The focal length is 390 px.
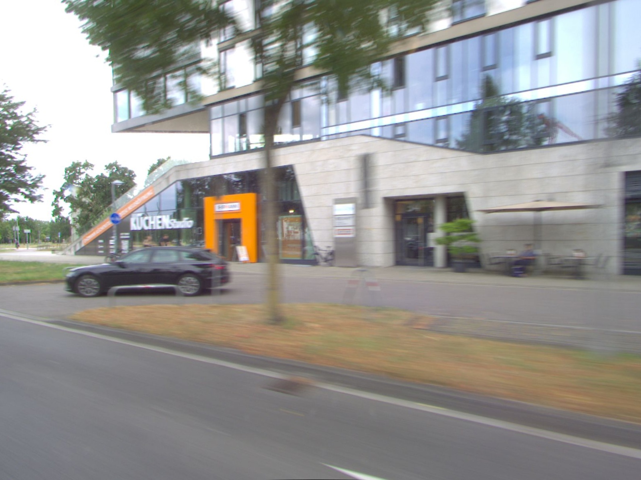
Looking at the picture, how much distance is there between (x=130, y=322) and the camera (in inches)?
280

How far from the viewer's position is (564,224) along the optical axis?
15623 millimetres

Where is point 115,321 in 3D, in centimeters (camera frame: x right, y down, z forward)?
(-380, 144, 721)

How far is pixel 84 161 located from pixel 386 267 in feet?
241

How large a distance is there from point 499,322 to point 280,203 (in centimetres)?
495

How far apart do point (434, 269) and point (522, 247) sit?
3.89m

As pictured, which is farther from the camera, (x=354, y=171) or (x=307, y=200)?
(x=307, y=200)

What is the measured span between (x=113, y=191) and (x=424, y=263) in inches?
2709

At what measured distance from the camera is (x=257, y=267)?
67.9 ft

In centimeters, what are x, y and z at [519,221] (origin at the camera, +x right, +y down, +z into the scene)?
(826, -74, 1647)

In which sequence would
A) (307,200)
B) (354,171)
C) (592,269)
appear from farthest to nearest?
(307,200)
(354,171)
(592,269)

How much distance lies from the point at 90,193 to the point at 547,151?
79.1 meters

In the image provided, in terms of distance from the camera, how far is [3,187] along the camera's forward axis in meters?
18.1

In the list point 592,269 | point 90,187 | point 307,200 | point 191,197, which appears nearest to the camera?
point 592,269

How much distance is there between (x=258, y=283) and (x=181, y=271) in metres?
3.72

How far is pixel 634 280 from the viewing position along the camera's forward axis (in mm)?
13517

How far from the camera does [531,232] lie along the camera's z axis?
16223 millimetres

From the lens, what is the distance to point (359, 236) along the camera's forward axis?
20240mm

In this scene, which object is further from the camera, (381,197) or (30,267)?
(30,267)

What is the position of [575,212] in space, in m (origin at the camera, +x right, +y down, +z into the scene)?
(9.89, -1.04, 15.42)

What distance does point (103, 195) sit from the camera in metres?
74.1

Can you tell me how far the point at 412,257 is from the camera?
23820 millimetres

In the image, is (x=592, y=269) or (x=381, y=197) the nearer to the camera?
(x=592, y=269)
